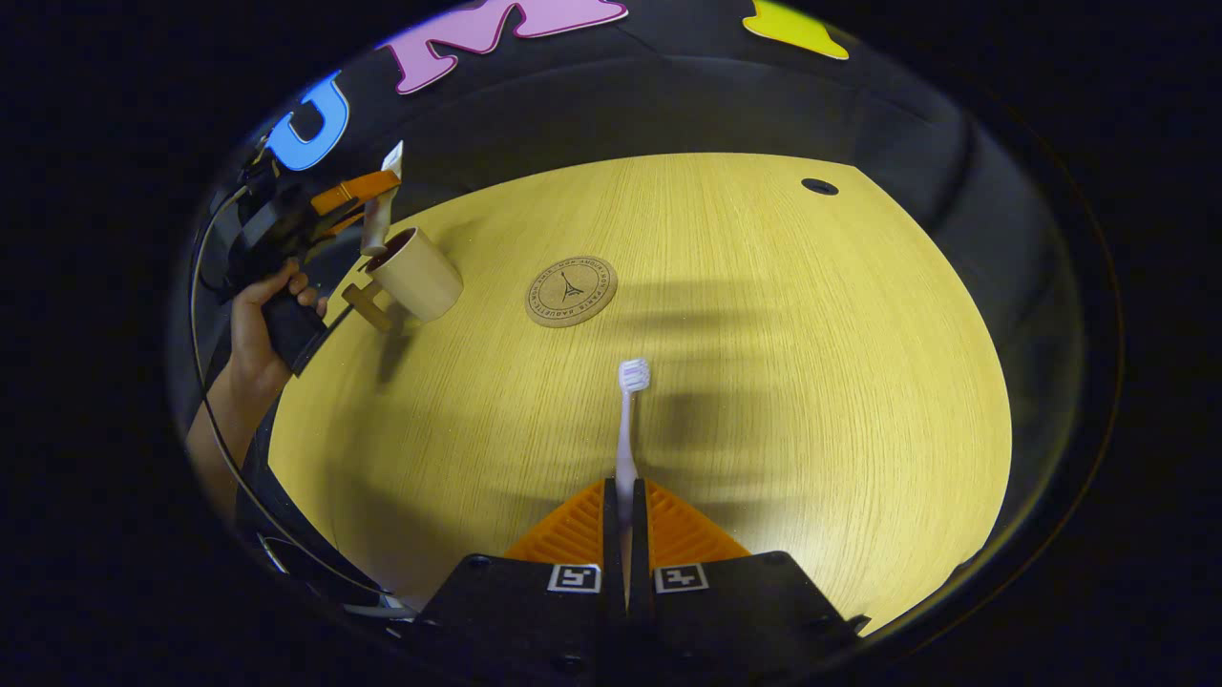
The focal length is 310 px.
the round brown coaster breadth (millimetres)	92
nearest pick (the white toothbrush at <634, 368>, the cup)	white toothbrush
